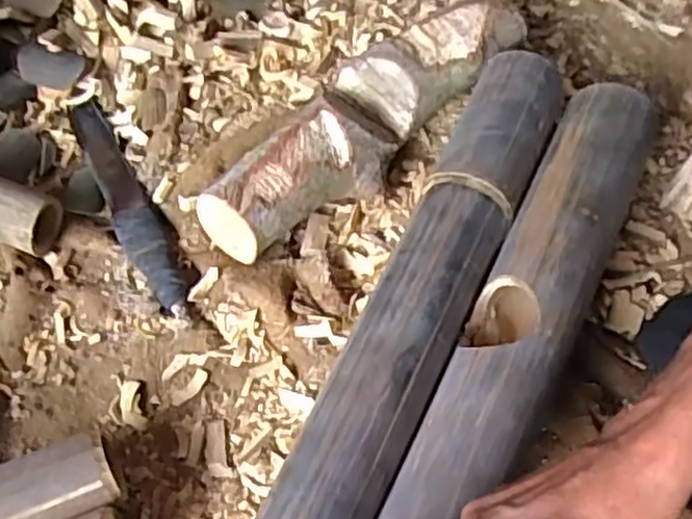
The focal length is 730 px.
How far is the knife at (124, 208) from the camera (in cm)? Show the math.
Edges: (71, 108), (188, 311)
Physical size across the view ≈ 20.6 cm
Size in the image = √((188 − 71)² + (311 − 108)²) = 234 px
Distance = focal length × physical size / size in the image = 730 × 20.6 / 234 = 64.3 cm
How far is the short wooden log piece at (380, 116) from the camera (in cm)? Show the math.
Edges: (222, 253), (494, 4)
Physical size across the view ≈ 31.6 cm
Size in the image = √((494 − 222)² + (253 − 4)²) = 369 px
Distance = focal length × physical size / size in the image = 730 × 31.6 / 369 = 62.5 cm
